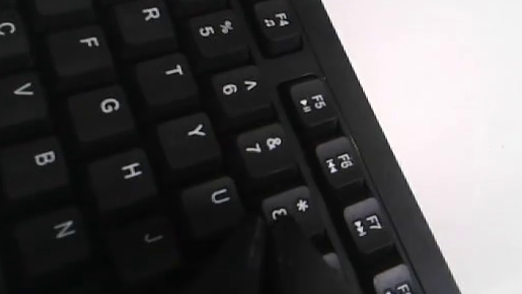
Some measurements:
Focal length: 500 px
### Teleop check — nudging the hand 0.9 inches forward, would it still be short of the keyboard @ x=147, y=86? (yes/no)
yes

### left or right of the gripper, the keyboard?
left

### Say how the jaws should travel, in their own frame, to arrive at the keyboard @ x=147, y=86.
left by 1.3 inches, then up by 1.5 inches, then forward by 1.3 inches

